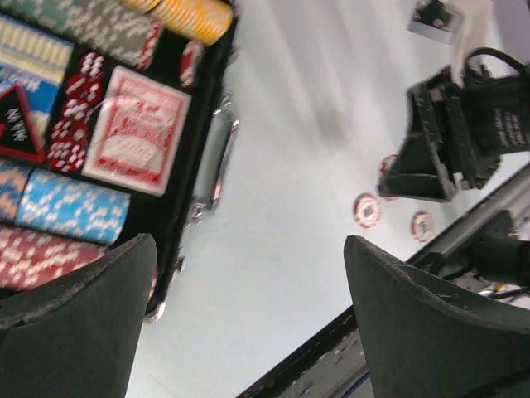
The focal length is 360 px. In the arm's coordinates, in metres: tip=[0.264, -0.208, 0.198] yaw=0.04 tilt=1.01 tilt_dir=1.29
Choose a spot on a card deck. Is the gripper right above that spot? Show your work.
Card deck: pixel (137, 130)
Going straight down, the gripper lands at: (162, 230)
Gap right in the picture ≈ -0.022 m
Gap up in the picture ≈ 0.081 m
Picture right, in the arm's axes = (cos(yaw), sin(yaw)) = (cos(0.04), sin(0.04)) = (0.999, 0.040)
Picture up, in the arm's axes = (-sin(yaw), cos(yaw)) = (-0.040, 0.999)
Move = gap right × picture right + gap up × picture up = -0.022 × (0.999, 0.040) + 0.081 × (-0.040, 0.999) = (-0.025, 0.080) m
New position = tip + move = (0.264, -0.208) + (-0.025, 0.080) = (0.239, -0.128) m
Length of the move = √((-0.025)² + 0.080²) = 0.084 m
Lined up (within 0.02 m)? 0.084 ≥ 0.02, so no
